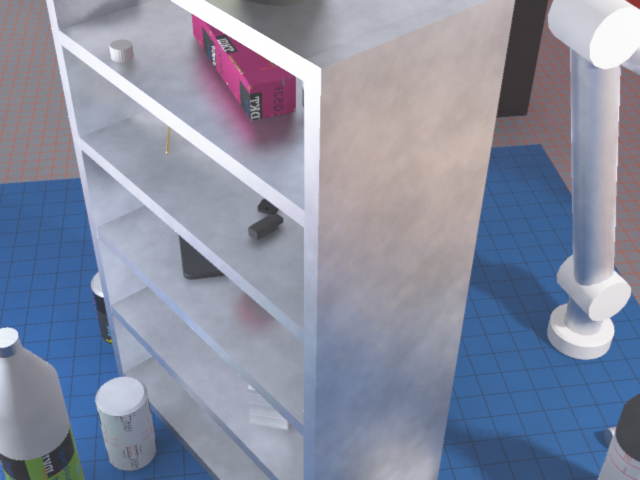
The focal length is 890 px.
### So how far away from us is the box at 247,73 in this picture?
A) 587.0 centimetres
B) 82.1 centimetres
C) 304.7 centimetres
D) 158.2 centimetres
B

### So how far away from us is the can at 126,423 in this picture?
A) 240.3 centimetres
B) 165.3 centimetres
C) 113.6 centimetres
C

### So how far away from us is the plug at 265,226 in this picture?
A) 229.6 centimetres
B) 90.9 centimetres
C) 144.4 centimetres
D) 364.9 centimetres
B

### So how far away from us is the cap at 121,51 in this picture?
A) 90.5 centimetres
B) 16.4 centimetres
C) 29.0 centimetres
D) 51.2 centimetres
A

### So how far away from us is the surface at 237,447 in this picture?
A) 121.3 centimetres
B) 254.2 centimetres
A

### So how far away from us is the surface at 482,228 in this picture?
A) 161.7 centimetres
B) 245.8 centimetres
A

